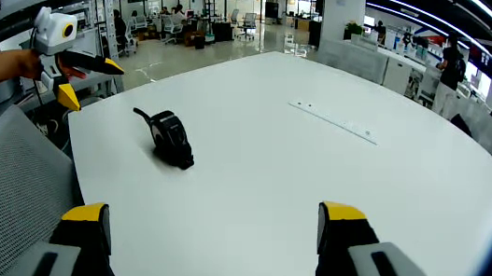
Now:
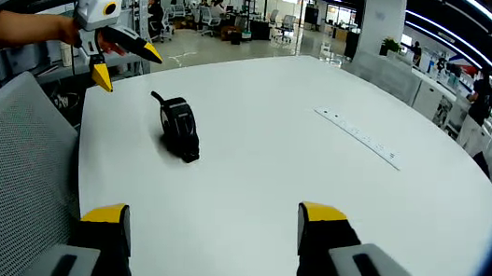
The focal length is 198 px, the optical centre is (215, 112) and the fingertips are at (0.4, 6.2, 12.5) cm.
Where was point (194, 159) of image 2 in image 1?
[190, 165]
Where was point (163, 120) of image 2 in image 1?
[155, 134]
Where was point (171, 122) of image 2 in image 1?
[164, 135]
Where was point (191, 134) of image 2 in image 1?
[184, 143]
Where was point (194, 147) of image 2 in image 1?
[188, 155]
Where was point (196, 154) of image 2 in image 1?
[191, 160]
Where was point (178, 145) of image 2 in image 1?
[173, 155]
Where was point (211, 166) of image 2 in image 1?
[206, 170]
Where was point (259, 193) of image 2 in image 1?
[254, 188]
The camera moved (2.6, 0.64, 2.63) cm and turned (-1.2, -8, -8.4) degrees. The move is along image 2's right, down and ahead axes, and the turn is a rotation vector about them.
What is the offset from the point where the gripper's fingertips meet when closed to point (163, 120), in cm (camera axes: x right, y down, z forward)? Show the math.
In image 1: (155, 134)
Lens distortion: too large to triangulate
Depth by eye ≈ 34.7 cm
Right of the camera ≈ -9.3 cm
Down from the camera ≈ 1.4 cm
From the fingertips = (right, down, depth) - fingertips = (-9.3, 1.4, 34.7) - (0.4, 6.2, 12.5) = (-9.7, -4.8, 22.2) cm
Between the fingers? no
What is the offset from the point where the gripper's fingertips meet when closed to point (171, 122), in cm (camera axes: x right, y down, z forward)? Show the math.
In image 1: (164, 135)
Lens distortion: small
Corrected for the turn = (164, 135) rotated by (1.2, 8, 8.4) degrees = (190, 125)
Shift in x = 190 - 171 = 19 px
Pixels from centre = 190 - 215 = -25 px
Depth = (focal length × move right - pixels from centre × move ahead) / shift = (198 × 2.6 - (-25) × 2.63) / 19 = (514.8 - (-65.75)) / 19 = 580.55 / 19 = 30.6 cm
Right of the camera = (x - centre x) × depth / focal length = (171 - 215) × 30.6 / 198 = -6.8 cm
Down from the camera = (y - centre y) × depth / focal length = (122 - 112) × 30.6 / 198 = 1.5 cm
From the fingertips = (right, down, depth) - fingertips = (-6.8, 1.5, 30.6) - (0.4, 6.2, 12.5) = (-7.2, -4.7, 18.1) cm
Between the fingers? no
